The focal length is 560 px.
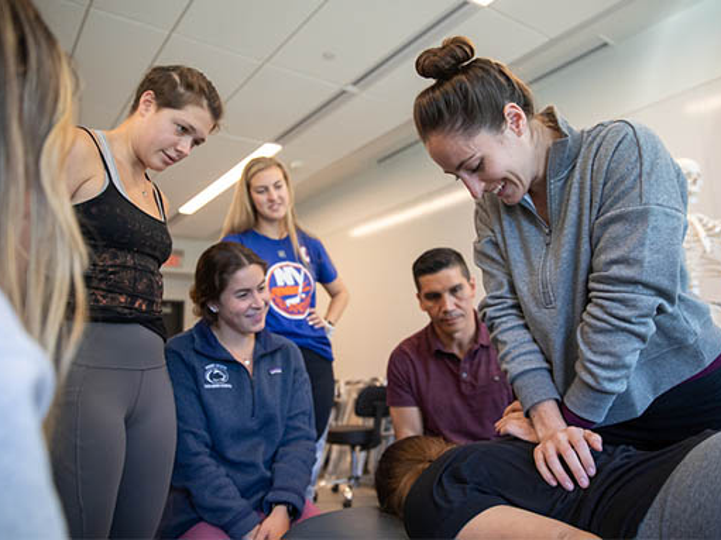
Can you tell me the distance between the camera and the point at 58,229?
0.57 meters

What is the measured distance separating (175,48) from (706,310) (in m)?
3.40

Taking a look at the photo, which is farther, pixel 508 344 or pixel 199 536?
pixel 199 536

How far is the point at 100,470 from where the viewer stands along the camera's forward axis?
1.15m

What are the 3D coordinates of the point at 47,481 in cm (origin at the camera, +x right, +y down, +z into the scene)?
(-21, 14, 37)

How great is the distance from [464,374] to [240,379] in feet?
2.85

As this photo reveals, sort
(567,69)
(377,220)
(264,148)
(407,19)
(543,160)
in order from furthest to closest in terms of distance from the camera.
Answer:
(377,220) > (264,148) > (567,69) > (407,19) > (543,160)

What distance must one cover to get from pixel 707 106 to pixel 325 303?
16.8 ft

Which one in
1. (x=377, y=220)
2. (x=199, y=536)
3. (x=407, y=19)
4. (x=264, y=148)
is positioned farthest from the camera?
(x=377, y=220)

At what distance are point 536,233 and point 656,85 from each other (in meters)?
2.90

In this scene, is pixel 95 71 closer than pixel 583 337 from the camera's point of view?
No

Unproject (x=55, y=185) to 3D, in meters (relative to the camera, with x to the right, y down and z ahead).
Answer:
(-0.30, -0.08, 0.56)

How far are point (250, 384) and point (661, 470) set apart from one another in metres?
1.24

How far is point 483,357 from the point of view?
7.26 feet

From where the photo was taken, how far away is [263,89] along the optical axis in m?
4.11

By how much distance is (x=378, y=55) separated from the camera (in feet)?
12.1

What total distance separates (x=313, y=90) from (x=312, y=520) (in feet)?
11.1

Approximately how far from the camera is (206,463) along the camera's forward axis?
5.36 ft

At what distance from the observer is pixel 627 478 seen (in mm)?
965

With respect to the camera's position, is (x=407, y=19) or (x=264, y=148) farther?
(x=264, y=148)

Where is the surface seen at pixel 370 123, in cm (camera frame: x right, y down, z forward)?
(9, -125, 477)

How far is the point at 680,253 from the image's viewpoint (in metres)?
1.06

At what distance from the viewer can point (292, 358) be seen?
6.50ft
